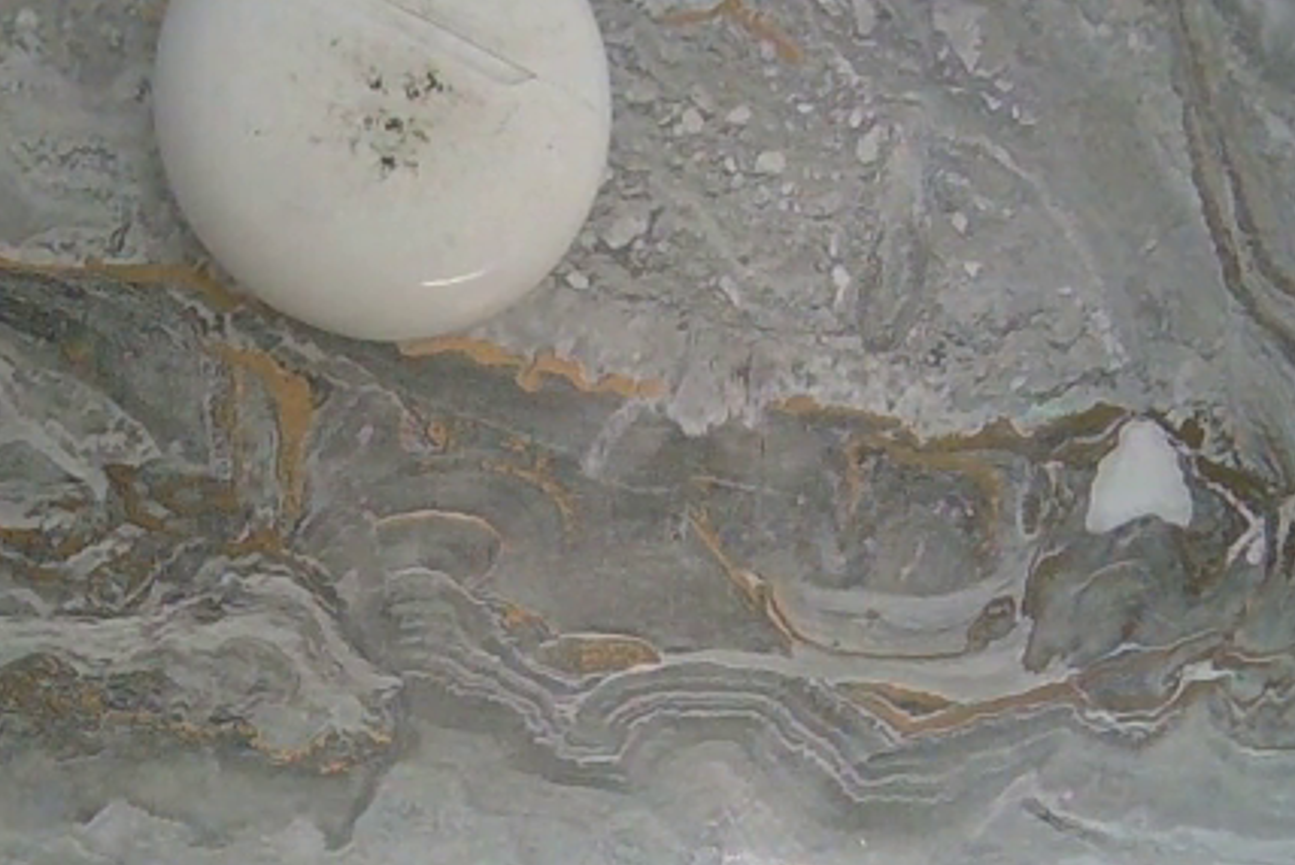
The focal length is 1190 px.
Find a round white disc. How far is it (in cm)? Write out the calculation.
Location: (380, 95)
Edge pixels: (156, 98), (611, 98)
Span in pixels = 611 - 156 = 455 px
Actual span ≈ 4.8 cm
Distance = focal length × actual span / span in pixels = 1190 × 4.8 / 455 = 12.6 cm
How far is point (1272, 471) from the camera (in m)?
0.195
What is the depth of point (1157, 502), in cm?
18.8
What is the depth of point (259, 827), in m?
0.150
